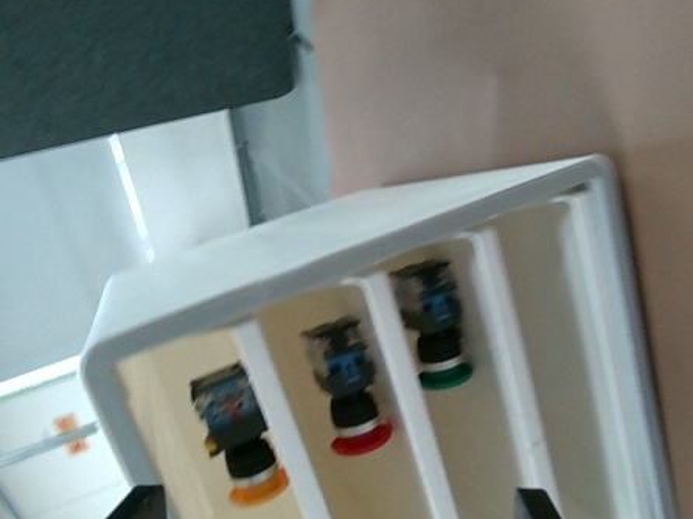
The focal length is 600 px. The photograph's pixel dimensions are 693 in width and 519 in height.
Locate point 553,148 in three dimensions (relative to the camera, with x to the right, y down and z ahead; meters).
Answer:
(0.133, -0.071, 0.384)

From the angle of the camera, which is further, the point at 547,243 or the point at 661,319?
the point at 547,243

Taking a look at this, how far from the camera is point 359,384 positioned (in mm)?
348

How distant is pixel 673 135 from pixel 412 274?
159mm

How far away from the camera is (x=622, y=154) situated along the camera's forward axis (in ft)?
1.10

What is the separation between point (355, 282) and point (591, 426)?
0.698 ft

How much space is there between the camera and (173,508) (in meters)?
0.27

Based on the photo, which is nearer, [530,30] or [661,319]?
[661,319]

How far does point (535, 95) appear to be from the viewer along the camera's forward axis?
0.39 metres

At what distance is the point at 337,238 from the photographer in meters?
0.31

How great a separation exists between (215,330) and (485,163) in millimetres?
273

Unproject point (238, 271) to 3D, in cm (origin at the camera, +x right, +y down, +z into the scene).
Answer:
(-5.5, 0.6, 31.1)

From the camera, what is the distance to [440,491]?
12.44 inches

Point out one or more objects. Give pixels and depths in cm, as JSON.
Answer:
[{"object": "cabinet", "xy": [344, 247], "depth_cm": 28.1}, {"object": "button", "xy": [241, 451], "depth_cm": 34.0}]

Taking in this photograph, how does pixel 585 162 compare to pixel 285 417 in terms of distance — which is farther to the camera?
pixel 585 162

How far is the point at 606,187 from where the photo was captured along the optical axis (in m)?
0.33

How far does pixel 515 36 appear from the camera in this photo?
0.39 m

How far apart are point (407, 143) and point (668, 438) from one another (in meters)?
0.33
